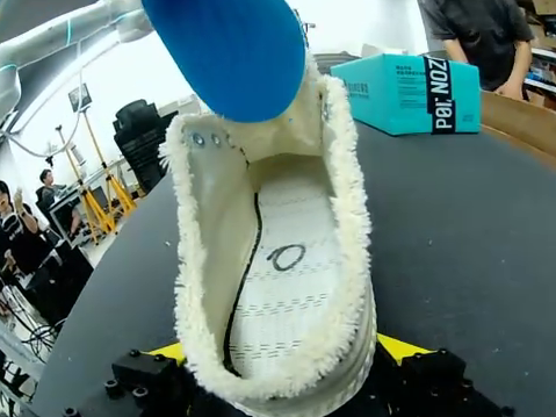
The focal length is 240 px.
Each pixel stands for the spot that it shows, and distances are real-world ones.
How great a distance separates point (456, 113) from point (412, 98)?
10.9 centimetres

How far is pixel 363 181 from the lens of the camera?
10.06 inches

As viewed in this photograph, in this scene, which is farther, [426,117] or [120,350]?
[426,117]

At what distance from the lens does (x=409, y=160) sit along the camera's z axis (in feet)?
0.921

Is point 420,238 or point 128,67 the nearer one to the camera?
point 420,238

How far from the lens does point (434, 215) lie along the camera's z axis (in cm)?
17.4

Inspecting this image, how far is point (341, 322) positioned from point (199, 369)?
0.047m

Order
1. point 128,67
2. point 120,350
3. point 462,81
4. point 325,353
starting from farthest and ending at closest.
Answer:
point 128,67 → point 462,81 → point 120,350 → point 325,353

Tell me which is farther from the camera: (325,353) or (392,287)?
(392,287)

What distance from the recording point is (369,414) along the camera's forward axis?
0.069m

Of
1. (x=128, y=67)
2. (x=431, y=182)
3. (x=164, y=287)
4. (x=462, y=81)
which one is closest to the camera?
(x=164, y=287)

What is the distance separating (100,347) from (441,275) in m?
0.245

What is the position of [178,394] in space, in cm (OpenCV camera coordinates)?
(-3.9, 6.8, 6.6)

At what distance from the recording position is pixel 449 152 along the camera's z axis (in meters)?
0.290

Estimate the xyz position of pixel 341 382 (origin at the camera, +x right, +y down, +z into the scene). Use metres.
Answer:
(0.021, 0.057, 0.064)

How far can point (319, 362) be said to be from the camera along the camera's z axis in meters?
0.060

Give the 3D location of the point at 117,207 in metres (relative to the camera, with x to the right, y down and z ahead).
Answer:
(-2.239, -0.102, 2.899)

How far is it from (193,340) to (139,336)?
104mm

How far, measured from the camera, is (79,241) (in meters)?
2.651

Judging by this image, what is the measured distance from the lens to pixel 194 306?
75mm

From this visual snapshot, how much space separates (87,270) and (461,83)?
1.661 meters

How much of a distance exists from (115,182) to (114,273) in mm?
2997

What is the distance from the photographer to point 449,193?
198mm
